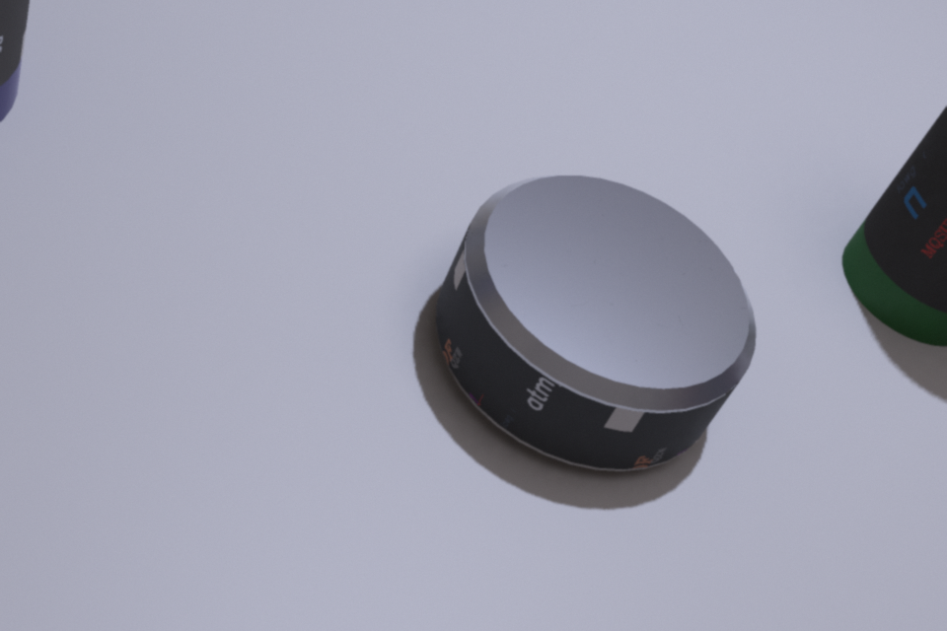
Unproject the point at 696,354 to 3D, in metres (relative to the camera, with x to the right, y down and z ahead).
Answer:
(0.059, 0.010, 0.387)

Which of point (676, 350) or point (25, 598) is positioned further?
point (676, 350)

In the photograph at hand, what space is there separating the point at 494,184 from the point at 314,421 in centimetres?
11.8

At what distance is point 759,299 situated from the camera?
465mm

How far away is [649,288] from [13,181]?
0.573 feet

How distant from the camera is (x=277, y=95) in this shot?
45.6cm

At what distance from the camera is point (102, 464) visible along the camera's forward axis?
0.348m

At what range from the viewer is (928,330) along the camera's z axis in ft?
1.551

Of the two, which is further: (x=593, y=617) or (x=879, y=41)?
(x=879, y=41)

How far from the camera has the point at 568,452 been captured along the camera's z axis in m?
0.386

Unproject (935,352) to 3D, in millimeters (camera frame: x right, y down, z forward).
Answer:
(150, 12, 476)

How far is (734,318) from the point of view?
0.401 meters

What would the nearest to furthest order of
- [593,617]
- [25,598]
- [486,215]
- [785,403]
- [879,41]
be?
[25,598], [593,617], [486,215], [785,403], [879,41]

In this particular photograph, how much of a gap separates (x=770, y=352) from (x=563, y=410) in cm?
10.2

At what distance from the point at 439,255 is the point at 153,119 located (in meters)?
0.093

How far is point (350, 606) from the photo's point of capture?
344 millimetres

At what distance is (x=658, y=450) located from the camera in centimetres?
39.1
